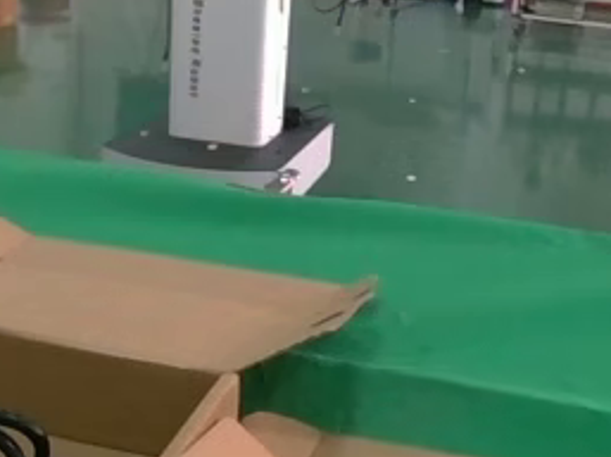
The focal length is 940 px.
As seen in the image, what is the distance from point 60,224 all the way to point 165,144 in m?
1.94

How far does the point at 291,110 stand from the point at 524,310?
7.958ft

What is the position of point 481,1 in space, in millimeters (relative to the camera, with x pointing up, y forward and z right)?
(1543, 6170, 1195)

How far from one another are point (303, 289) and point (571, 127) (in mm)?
3510

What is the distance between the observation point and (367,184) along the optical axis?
126.19 inches

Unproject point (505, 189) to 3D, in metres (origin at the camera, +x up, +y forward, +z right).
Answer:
(0.138, 3.220, 0.699)

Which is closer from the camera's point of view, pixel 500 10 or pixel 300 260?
pixel 300 260

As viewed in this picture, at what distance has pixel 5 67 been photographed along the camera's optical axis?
451.0cm

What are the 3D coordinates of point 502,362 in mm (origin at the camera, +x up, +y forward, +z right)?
(-79, 555, 118)

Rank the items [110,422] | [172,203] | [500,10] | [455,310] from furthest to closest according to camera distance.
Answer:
[500,10] → [172,203] → [455,310] → [110,422]

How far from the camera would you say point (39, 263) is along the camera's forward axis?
67.3 centimetres

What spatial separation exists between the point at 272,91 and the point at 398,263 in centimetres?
203.0

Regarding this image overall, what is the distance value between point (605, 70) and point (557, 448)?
4.78 meters

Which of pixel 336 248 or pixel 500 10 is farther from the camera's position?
pixel 500 10

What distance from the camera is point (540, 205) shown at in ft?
10.12

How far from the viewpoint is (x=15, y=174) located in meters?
0.84

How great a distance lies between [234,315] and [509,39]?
517.4 cm

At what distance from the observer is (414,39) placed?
5.36 meters

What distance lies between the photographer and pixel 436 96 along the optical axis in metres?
4.27

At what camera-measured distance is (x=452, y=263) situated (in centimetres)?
69.5

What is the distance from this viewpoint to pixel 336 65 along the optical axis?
15.590 ft

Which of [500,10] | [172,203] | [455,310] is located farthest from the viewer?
[500,10]

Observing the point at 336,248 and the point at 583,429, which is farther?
the point at 336,248
